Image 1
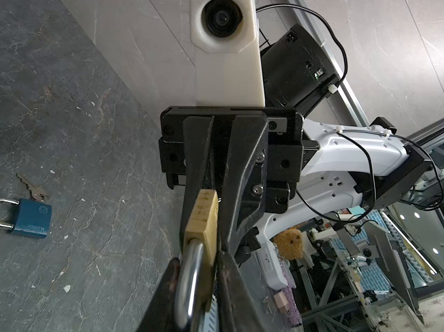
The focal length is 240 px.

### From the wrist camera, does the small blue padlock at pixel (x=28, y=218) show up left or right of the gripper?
Left.

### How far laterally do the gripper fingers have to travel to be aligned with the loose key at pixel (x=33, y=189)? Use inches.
8.2 inches left.

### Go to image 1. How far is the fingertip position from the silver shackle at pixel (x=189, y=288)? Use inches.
1.1 inches.

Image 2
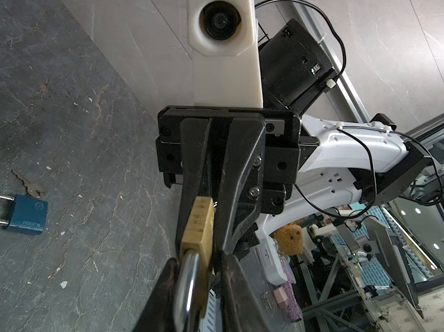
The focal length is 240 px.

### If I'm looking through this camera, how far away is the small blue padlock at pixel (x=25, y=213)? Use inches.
10.3 inches.

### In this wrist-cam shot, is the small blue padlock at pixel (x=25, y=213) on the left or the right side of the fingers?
Left.

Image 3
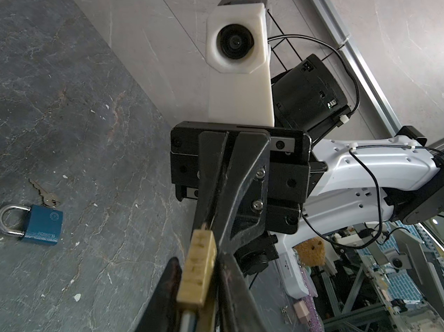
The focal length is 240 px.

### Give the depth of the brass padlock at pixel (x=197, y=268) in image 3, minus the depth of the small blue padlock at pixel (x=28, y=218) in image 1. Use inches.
-7.3 inches.

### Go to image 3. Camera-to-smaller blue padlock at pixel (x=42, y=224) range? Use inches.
10.3 inches.

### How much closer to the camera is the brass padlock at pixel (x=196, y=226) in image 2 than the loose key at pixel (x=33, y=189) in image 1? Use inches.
8.3 inches.

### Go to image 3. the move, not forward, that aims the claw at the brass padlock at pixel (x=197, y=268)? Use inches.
0.0 inches left / 0.7 inches up.

